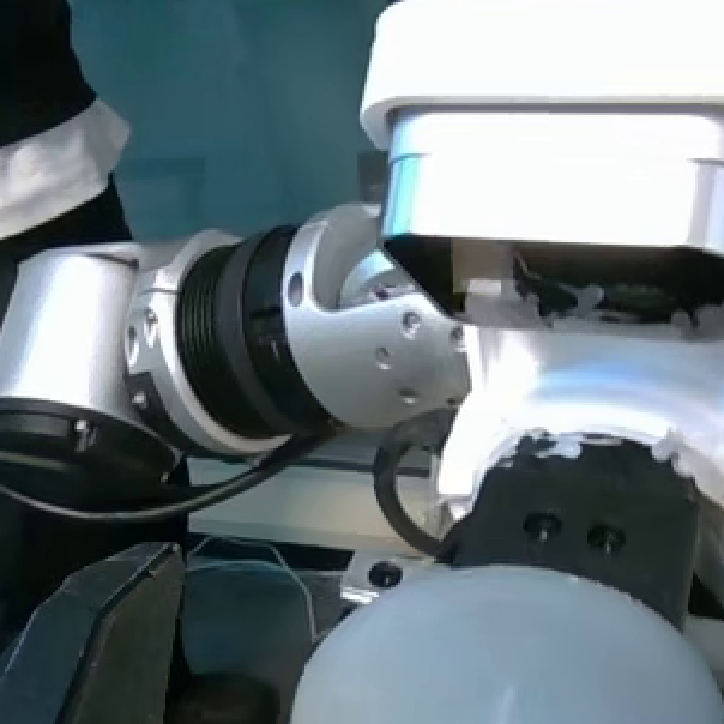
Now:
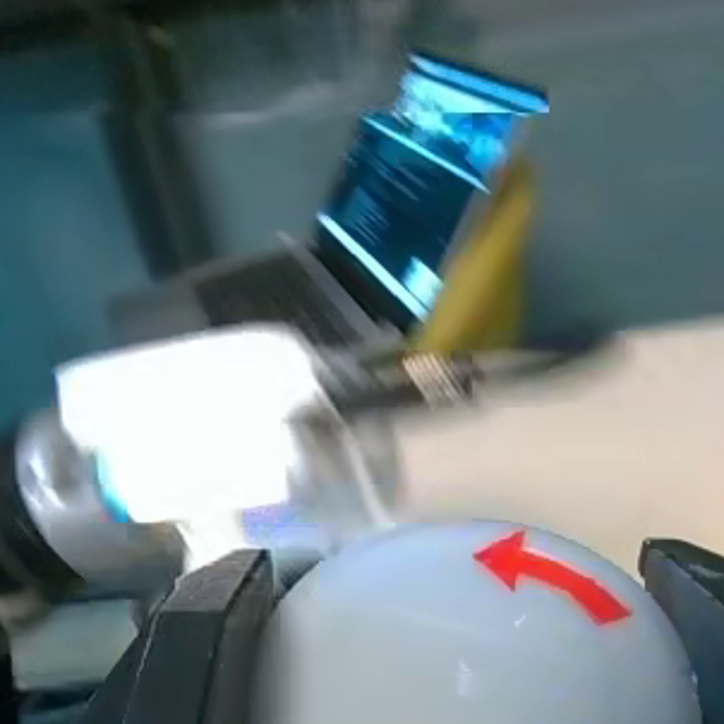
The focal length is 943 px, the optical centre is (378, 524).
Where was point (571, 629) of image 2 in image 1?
moved
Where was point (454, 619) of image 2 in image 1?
moved
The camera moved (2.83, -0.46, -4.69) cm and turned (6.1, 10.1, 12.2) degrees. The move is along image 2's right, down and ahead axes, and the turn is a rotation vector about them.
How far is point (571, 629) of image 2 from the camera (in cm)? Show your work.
Match in image 1: it moved, so can't triangulate
Depth ≈ 10.2 cm
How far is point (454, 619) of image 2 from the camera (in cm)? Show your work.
Match in image 1: it moved, so can't triangulate
Depth ≈ 10.3 cm
